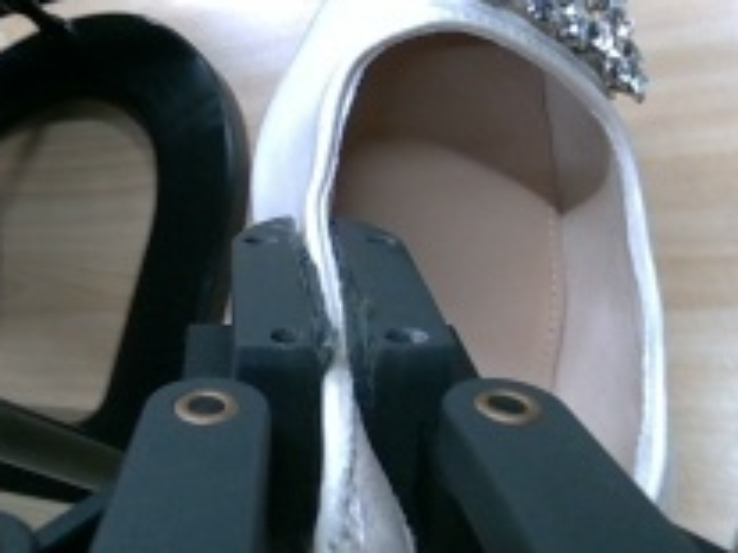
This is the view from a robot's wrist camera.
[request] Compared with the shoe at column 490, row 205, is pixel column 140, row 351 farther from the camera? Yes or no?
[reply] Yes
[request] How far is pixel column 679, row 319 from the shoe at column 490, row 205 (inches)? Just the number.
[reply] 2.9
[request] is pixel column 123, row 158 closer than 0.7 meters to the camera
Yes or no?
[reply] Yes
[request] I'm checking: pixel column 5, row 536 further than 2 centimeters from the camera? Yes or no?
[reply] Yes
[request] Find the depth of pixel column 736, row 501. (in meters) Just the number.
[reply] 0.200
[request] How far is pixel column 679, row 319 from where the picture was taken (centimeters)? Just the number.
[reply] 22.2
